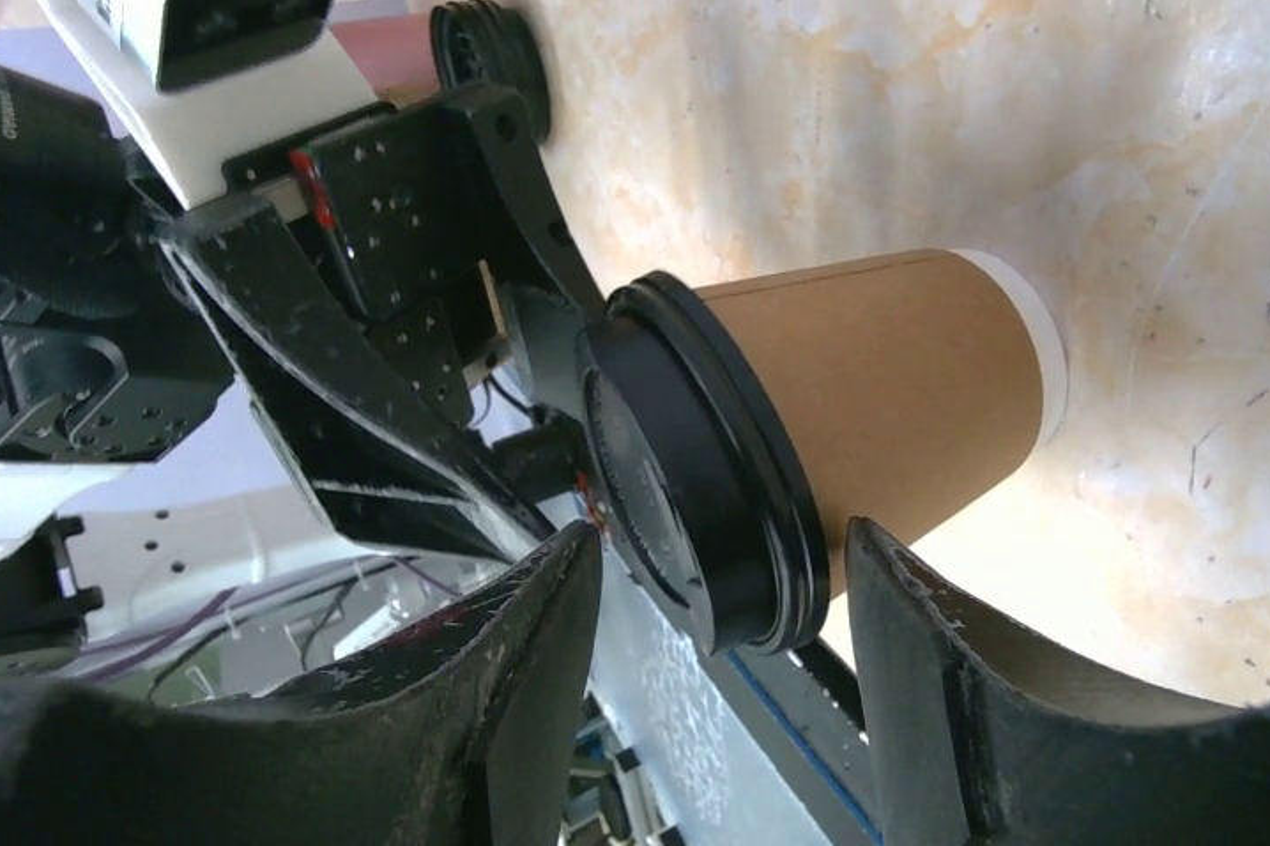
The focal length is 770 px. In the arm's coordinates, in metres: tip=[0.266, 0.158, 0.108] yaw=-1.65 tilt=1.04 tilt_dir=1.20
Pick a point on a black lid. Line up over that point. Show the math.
Black lid: at (719, 537)
Going straight down, the gripper lands at: (980, 425)
Error right in the picture ≈ 0.005 m (as if seen from straight overhead; perspective puts the point's pixel left of the landing spot)
Error up in the picture ≈ 0.004 m
Picture right, in the arm's axes = (cos(yaw), sin(yaw)) = (cos(-1.65), sin(-1.65)) = (-0.079, -0.997)
Picture up, in the arm's axes = (-sin(yaw), cos(yaw)) = (0.997, -0.079)
Move = error right × picture right + error up × picture up = 0.005 × (-0.079, -0.997) + 0.004 × (0.997, -0.079) = (0.004, -0.005) m
Goal = tip + move = (0.266, 0.158) + (0.004, -0.005) = (0.270, 0.153) m
Length of the move = √(0.004² + (-0.005)²) = 0.006 m
Lined up to begin with (within 0.02 m)? 0.006 < 0.02, so yes
